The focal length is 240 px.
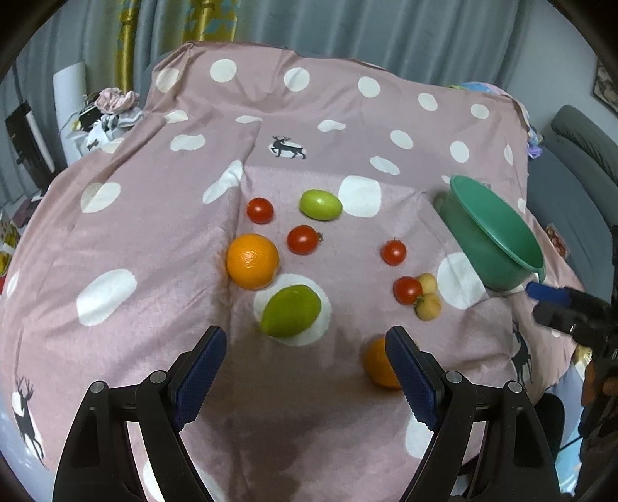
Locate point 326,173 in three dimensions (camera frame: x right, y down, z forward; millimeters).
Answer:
(27, -121, 304)

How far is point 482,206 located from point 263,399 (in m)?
0.454

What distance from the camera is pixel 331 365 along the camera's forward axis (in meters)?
0.172

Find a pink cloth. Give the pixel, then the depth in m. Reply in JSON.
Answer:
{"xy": [162, 239], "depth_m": 0.215}

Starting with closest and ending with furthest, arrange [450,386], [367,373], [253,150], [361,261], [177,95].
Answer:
[450,386] < [367,373] < [361,261] < [253,150] < [177,95]

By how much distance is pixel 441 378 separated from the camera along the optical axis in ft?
0.221

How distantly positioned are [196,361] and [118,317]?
0.124 metres

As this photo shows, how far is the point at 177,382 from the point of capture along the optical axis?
0.065 metres

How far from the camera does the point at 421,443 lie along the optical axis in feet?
0.397

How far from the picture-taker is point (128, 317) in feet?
0.469

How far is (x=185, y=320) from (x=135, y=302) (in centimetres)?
5.2

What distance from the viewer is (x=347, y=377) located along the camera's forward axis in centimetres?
16.8

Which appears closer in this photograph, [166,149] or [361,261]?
[361,261]

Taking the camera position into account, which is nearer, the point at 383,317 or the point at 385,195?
the point at 383,317

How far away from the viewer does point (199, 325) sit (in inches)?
5.63

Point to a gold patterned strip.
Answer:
(129,46)

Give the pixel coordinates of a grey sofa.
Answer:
(583, 154)

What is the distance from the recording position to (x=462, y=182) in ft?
1.070

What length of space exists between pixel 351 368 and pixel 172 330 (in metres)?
0.137

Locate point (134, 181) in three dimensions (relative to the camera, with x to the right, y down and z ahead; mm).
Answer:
(-250, -119, 263)

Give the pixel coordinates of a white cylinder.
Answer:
(69, 100)
